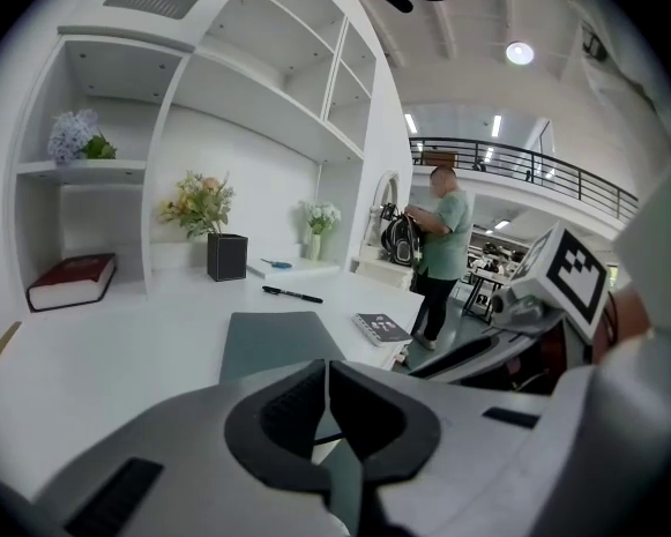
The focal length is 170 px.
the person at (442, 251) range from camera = 118.7 centimetres
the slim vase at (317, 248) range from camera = 83.0 centimetres
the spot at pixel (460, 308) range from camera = 321.3 centimetres
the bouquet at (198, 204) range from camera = 37.7 centimetres
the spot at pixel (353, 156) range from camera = 68.1 centimetres
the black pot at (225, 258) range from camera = 40.4 centimetres
